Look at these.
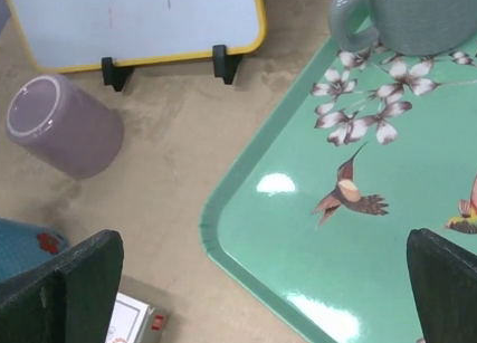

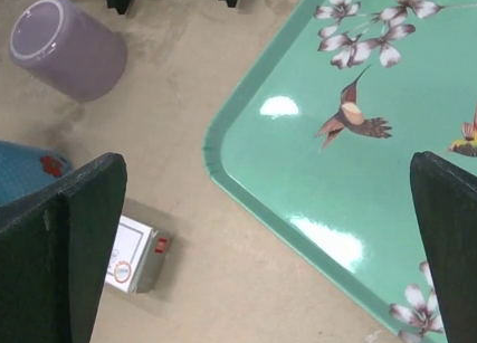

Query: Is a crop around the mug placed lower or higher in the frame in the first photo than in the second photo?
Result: Lower
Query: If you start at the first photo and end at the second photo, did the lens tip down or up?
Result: Down
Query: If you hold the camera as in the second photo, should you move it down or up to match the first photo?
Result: Up
